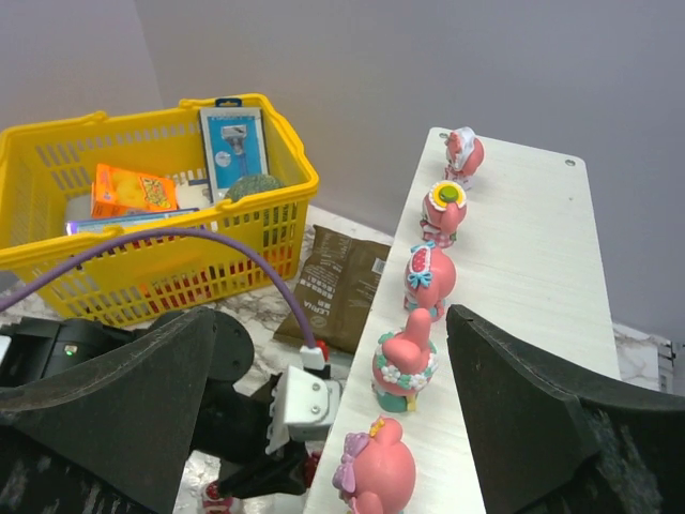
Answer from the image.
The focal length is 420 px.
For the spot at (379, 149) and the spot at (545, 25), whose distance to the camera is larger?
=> The spot at (379, 149) is farther.
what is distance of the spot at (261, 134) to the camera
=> Around 0.810 m.
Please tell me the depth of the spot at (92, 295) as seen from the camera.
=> Close to 0.621 m.
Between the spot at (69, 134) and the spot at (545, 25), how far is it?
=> I get 0.769 m.
